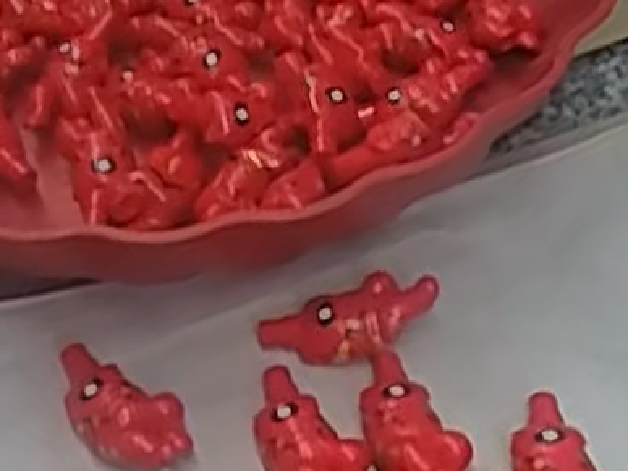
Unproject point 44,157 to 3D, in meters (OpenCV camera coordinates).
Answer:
(-0.075, -0.021, 0.345)

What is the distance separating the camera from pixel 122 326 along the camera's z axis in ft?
1.02

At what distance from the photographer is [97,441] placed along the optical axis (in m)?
0.28

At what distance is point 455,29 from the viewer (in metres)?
0.35

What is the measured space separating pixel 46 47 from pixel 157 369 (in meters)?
0.10

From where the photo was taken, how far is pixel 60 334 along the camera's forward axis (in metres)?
0.31

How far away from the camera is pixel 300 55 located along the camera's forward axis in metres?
0.34

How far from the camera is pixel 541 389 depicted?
0.30 m

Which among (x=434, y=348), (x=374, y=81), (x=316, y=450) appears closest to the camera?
(x=316, y=450)

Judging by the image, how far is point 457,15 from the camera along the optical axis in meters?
0.36

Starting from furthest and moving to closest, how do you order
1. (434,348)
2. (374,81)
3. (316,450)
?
(374,81), (434,348), (316,450)

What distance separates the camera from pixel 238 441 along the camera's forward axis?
0.29 m

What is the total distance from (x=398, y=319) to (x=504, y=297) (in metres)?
0.03

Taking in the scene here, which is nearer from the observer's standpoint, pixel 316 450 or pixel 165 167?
pixel 316 450

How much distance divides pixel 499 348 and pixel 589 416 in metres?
0.03

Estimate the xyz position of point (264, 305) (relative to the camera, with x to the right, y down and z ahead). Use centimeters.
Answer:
(-1.2, 1.7, 31.5)

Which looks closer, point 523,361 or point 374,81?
point 523,361

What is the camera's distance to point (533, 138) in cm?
34.8

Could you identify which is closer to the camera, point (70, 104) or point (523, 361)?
point (523, 361)

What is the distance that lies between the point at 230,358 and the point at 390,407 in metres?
0.05

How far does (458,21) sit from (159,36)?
3.34 inches

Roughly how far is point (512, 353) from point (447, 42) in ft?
0.31

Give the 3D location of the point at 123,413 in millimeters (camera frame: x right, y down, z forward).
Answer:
(-43, 40, 284)
